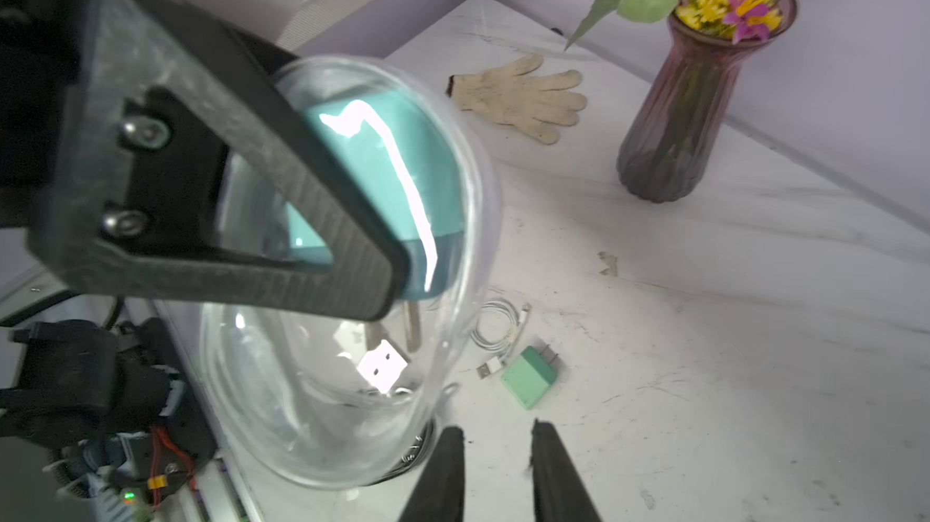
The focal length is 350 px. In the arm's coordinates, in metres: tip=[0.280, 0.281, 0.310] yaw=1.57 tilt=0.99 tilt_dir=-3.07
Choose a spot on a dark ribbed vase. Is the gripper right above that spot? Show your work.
Dark ribbed vase: at (666, 147)
Going straight down, the gripper lands at: (524, 458)
Error right in the image ≈ 0.170 m
Error up in the image ≈ 0.285 m
Image right, in the arm's axes = (cos(yaw), sin(yaw)) = (cos(1.57), sin(1.57)) = (0.001, 1.000)
Image up, in the arm's axes = (-sin(yaw), cos(yaw)) = (-1.000, 0.001)
Move = error right * image right + error up * image up = 0.170 * (0.001, 1.000) + 0.285 * (-1.000, 0.001) = (-0.285, 0.170) m
Target = tip + move = (0.280, 0.281) + (-0.285, 0.170) = (-0.005, 0.451) m
Length of the move = sqrt((-0.285)^2 + 0.170^2) = 0.332 m
Lined up (within 0.02 m)? 0.332 >= 0.02, so no
